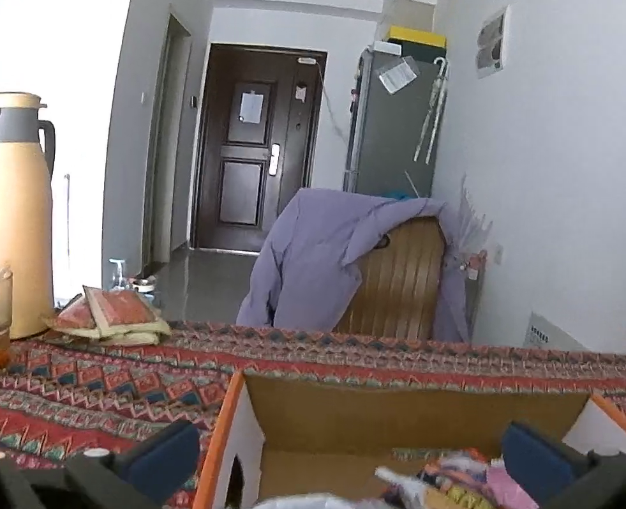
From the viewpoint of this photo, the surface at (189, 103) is 424.8 centimeters away.
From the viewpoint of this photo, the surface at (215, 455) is 25.3 centimeters away.
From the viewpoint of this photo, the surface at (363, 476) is 35.2 centimeters away.
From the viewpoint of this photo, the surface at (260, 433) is 36.9 centimeters away.
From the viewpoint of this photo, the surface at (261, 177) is 477.0 centimeters away.
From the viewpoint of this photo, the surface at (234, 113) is 466.6 centimeters away.
